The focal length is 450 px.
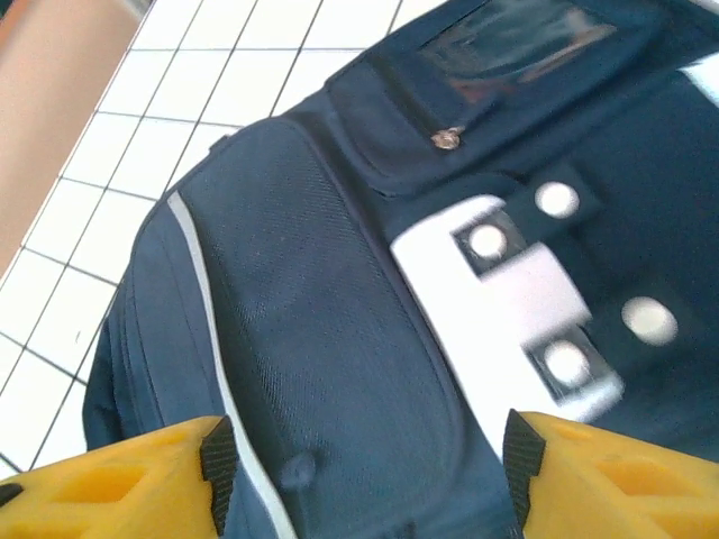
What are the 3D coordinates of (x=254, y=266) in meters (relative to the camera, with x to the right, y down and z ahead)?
(-0.061, -0.004, 0.261)

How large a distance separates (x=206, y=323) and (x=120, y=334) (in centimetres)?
7.1

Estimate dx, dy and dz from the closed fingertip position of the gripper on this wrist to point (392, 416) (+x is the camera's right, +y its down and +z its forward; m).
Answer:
(0.014, 0.032, 0.115)

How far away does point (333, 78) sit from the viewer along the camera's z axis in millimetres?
294

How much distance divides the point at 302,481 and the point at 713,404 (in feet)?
0.566

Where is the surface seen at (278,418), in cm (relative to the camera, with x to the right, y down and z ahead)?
(-4.2, 7.4, 22.9)

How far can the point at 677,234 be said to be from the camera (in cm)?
17.9

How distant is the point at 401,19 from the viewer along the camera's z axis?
429 mm

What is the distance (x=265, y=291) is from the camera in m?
0.253

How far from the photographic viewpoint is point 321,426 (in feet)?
0.708

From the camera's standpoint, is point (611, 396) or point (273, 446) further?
point (273, 446)

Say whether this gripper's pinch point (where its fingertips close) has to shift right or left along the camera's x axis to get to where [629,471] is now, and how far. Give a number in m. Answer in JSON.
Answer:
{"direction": "right", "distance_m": 0.041}

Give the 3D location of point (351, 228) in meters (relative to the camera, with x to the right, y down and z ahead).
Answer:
(-0.004, -0.024, 0.238)

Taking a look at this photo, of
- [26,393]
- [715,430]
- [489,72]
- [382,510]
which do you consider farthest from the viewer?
[26,393]

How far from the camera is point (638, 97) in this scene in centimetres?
20.2

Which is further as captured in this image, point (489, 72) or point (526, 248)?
point (489, 72)

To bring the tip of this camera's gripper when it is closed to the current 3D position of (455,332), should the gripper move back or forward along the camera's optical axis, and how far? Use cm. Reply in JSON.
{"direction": "forward", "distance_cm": 10.4}

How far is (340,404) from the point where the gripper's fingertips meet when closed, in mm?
125

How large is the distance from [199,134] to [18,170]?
0.281 metres

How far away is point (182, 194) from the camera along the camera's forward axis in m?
0.301

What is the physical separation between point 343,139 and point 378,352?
12.7 cm

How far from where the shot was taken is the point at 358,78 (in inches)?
11.07

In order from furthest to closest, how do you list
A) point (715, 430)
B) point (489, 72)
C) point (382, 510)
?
point (489, 72) > point (382, 510) > point (715, 430)

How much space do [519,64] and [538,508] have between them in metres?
0.228

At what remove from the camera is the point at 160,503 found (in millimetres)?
63

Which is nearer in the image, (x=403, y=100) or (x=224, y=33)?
(x=403, y=100)

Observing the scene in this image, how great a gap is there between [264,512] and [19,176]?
1.947 ft
